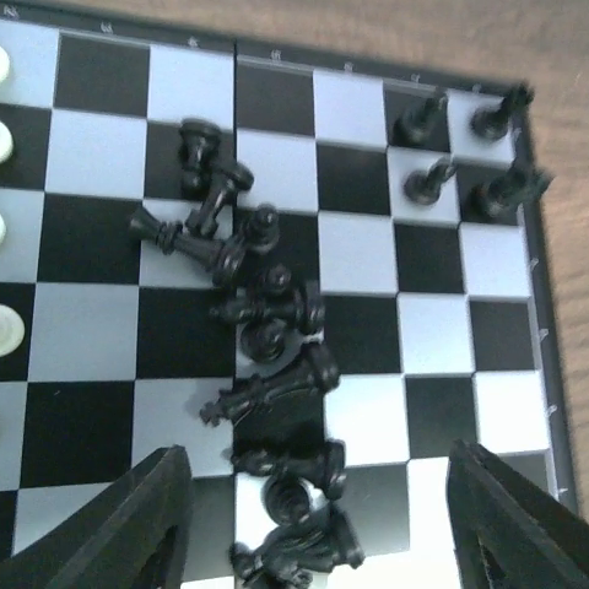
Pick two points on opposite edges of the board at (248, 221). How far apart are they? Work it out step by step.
Actual span ~ 19.1 cm
Opposite edges: (248, 39), (248, 544)
Span in the image = 544 - 39 = 505 px
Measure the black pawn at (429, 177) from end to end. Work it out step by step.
Actual span ~ 2.0 cm
Opposite edges: (414, 202), (440, 160)
Span in the image = sqrt((440 - 414)**2 + (202 - 160)**2) = 49 px
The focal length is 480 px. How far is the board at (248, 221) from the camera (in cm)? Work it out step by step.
Depth = focal length * actual span / span in the image = 480 * 19.1 / 505 = 18.2 cm
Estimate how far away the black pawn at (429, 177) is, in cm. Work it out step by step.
Depth = focal length * actual span / span in the image = 480 * 2.0 / 49 = 19.6 cm
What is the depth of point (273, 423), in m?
0.167
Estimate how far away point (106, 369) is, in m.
0.155
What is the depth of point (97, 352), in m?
0.156
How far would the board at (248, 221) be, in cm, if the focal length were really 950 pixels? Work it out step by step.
Depth = focal length * actual span / span in the image = 950 * 19.1 / 505 = 35.9 cm
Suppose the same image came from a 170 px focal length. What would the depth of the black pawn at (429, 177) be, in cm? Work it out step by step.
Depth = focal length * actual span / span in the image = 170 * 2.0 / 49 = 6.9 cm
